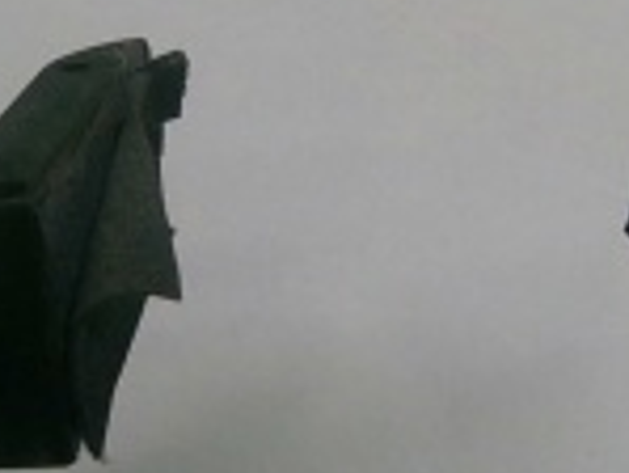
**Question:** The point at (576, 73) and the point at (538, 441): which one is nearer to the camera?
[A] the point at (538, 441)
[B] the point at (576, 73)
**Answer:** A

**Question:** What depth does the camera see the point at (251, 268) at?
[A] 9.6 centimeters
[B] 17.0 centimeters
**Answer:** B

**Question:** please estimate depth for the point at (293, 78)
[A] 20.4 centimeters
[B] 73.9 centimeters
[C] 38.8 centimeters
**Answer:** A

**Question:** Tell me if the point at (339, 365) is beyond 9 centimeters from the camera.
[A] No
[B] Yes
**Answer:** B

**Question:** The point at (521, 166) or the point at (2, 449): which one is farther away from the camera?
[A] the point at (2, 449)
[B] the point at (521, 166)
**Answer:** B

